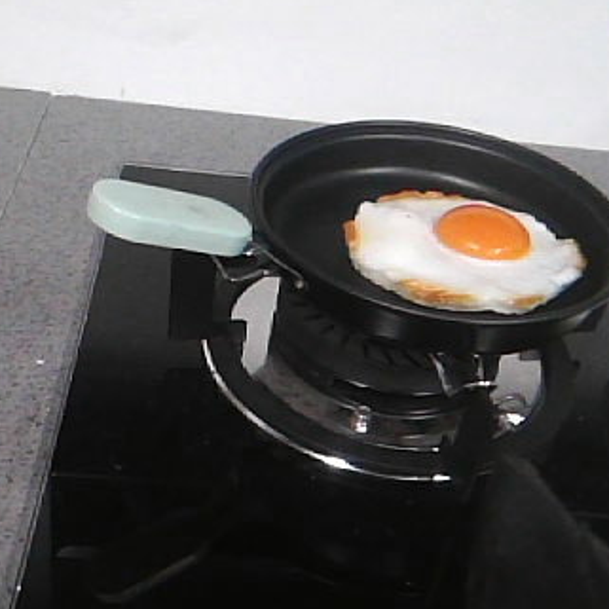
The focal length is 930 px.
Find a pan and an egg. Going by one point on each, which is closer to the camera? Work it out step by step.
Pan: at (312, 181), depth ≈ 44.6 cm
Egg: at (442, 251), depth ≈ 40.5 cm
Comparison: 40.5 < 44.6
Closer to the camera: egg
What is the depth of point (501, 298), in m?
0.379
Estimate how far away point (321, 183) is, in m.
0.448
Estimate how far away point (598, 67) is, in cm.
65.6
